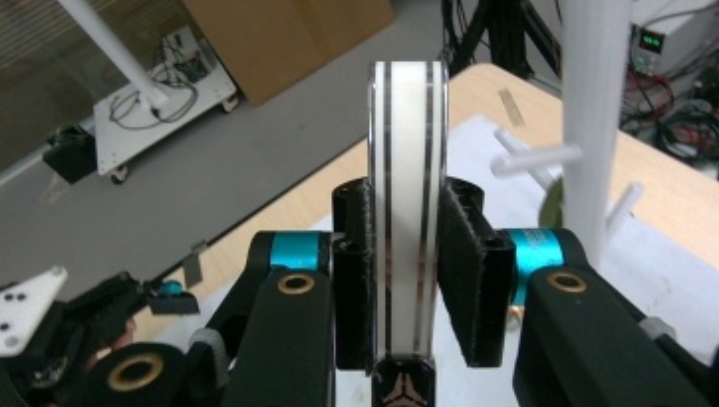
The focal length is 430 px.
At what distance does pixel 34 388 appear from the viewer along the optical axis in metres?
0.29

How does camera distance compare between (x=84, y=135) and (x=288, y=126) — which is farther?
(x=84, y=135)

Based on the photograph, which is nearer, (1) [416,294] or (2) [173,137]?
(1) [416,294]

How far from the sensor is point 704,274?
308 millimetres

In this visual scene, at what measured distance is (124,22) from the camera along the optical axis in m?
2.03

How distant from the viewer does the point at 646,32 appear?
3.765ft

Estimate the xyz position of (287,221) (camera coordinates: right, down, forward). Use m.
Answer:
(-0.085, 0.021, 0.505)

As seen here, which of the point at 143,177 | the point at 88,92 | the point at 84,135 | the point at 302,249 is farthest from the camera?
the point at 88,92

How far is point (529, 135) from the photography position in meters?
0.46

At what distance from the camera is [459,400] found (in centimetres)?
31.3

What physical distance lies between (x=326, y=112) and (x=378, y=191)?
1.63 meters

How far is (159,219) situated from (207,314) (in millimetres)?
1325

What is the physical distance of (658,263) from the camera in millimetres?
323

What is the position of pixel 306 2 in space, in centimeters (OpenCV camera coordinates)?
(-21.0, -80.0, 170.4)

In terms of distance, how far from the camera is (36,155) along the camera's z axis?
226.1 centimetres

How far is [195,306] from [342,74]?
1.56 m

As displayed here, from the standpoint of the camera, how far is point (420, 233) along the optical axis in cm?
9.1

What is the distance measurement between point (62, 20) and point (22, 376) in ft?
7.44

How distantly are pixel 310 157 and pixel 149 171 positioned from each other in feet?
2.57

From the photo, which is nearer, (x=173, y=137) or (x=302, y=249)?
(x=302, y=249)

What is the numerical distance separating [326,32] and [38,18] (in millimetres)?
1333

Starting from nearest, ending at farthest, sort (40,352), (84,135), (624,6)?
(624,6), (40,352), (84,135)

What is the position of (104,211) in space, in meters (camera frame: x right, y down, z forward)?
(-1.056, 0.032, 1.777)
